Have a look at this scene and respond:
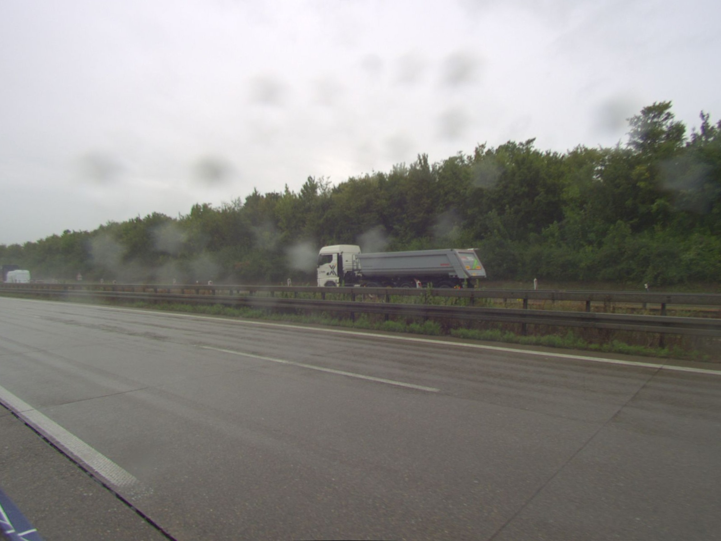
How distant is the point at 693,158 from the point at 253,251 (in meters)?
47.5

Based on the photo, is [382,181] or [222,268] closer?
[382,181]

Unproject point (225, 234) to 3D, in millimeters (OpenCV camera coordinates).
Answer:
(-19838, -5101, 65159)

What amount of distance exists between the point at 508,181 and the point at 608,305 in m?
32.6

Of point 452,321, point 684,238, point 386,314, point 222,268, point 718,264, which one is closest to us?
point 452,321

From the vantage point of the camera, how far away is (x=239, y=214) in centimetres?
6494

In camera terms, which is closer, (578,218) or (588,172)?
(578,218)

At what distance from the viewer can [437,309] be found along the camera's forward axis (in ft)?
38.1

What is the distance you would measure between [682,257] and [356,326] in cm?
2594

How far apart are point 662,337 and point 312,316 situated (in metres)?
9.04

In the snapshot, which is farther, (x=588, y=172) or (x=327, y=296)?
(x=588, y=172)

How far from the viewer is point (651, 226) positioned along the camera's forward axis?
1282 inches

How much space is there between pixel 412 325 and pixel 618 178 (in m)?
28.5

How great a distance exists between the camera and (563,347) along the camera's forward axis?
352 inches

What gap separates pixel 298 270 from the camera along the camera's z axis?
165 ft

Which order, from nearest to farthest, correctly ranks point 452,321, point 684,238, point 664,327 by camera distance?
1. point 664,327
2. point 452,321
3. point 684,238

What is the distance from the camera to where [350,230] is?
166ft

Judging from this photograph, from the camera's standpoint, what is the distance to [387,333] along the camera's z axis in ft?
37.1

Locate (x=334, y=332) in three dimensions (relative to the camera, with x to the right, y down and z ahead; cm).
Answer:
(-64, 146, 1091)

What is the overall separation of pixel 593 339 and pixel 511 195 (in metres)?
31.3

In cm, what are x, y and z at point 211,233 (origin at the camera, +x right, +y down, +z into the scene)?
(-2229, -540, 6638)

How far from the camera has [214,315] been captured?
16.0m

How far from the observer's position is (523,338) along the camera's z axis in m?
9.66
